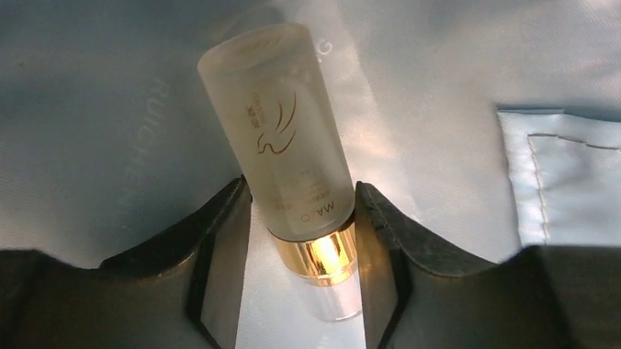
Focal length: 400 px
The true length of the bottle at (x=259, y=71), not its pixel size, is 9.0 cm.
The bottle at (x=259, y=71) is roughly 3.2 cm across.
Ranking the bottle at (x=259, y=71) and the gold cap at (x=319, y=259) by depth, the farther comes out as the gold cap.
Measured in 3D, the distance from the gold cap at (x=319, y=259) to the bottle at (x=259, y=71) is 6.7 cm.
